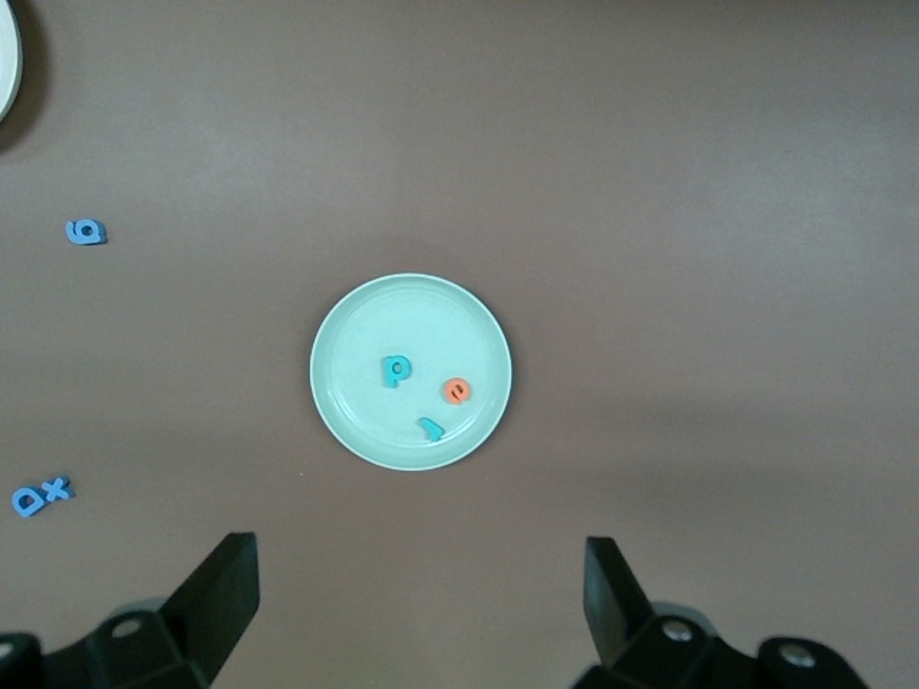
1. What 3D move, in the hand's own frame, puts the fingertips on the green plate at pixel (361, 336), in mm?
It's 88 millimeters to the left, 24 millimeters up and 403 millimeters forward.
